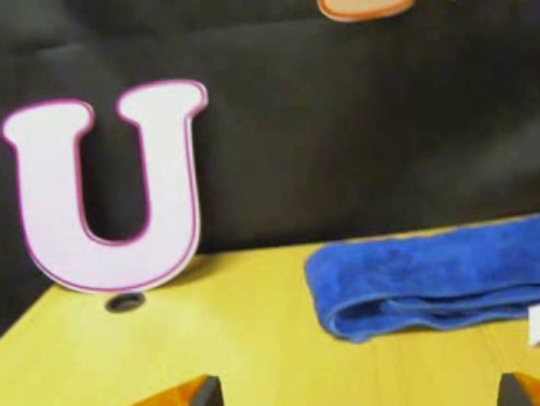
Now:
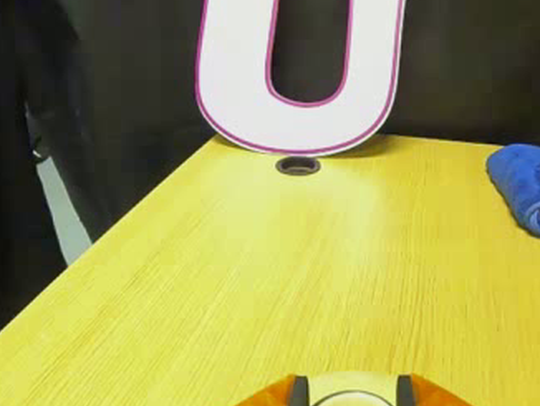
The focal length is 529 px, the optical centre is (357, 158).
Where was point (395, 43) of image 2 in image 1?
[189, 168]
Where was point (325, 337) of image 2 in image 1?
out of view
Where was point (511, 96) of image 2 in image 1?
[327, 191]
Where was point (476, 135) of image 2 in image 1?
[305, 236]
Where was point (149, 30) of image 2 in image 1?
out of view
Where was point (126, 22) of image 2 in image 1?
out of view
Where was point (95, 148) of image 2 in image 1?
out of view
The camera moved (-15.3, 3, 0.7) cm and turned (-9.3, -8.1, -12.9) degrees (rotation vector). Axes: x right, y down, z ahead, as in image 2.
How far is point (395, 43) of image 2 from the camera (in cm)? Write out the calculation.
Same point in image 1: (189, 168)
Lens distortion: too large to triangulate
Estimated depth ~ 64.9 cm
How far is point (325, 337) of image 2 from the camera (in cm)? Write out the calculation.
Same point in image 1: out of view, so can't triangulate
Estimated depth ~ 35.0 cm
